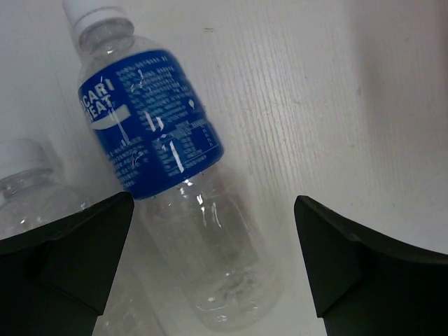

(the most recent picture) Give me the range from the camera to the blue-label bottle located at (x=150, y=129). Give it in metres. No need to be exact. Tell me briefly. Roughly 0.14 metres.
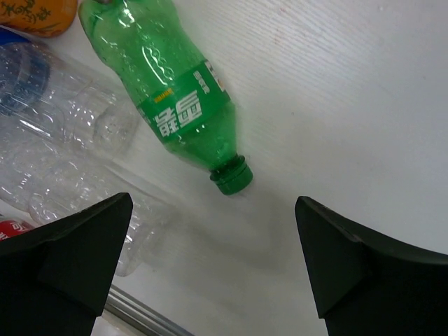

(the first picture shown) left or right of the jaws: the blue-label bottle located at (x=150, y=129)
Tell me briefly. Easy: left.
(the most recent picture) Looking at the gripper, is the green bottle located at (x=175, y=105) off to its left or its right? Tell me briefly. Left.
